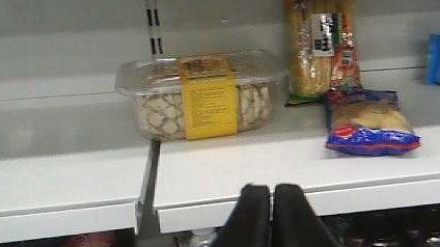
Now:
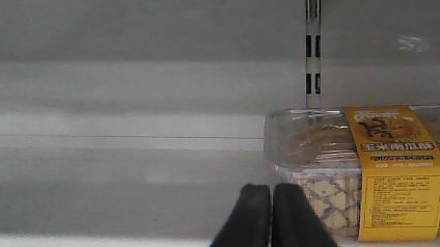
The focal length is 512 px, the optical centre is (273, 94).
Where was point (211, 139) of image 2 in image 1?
[79, 98]
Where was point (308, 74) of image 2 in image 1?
[152, 38]
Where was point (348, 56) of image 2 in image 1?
[179, 24]
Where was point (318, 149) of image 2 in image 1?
[153, 81]
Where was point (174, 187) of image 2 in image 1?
[50, 130]
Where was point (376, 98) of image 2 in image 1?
[203, 53]
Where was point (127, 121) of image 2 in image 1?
[5, 90]
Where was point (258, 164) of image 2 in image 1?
[118, 111]
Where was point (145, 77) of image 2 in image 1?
[18, 51]
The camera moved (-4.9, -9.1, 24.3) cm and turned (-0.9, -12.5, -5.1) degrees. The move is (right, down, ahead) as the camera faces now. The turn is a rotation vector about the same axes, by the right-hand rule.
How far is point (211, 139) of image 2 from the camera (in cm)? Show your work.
Match in image 1: (79, 98)
Lens distortion: small
With the camera's turn undone = (79, 98) rotated by (0.9, 12.5, 5.1) degrees = (199, 78)
Disparity in y = 78 - 139 = -61 px
Pixels from centre = 78 - 94 = -16 px
Depth = (focal length × move down - pixels from centre × move ahead) / disparity = (512 × (-9.1) - (-16) × 24.3) / (-61) = (-4659.2 - (-388.8)) / (-61) = -4270.4 / (-61) = 70.0 cm
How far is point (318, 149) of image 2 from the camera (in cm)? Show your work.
Match in image 1: (153, 81)
Lens distortion: small
With the camera's turn undone = (153, 81) rotated by (0.9, 12.5, 5.1) degrees = (269, 68)
Disparity in y = 68 - 149 = -81 px
Pixels from centre = 68 - 94 = -26 px
Depth = (focal length × move down - pixels from centre × move ahead) / disparity = (512 × (-9.1) - (-26) × 24.3) / (-81) = (-4659.2 - (-631.8)) / (-81) = -4027.4 / (-81) = 49.7 cm
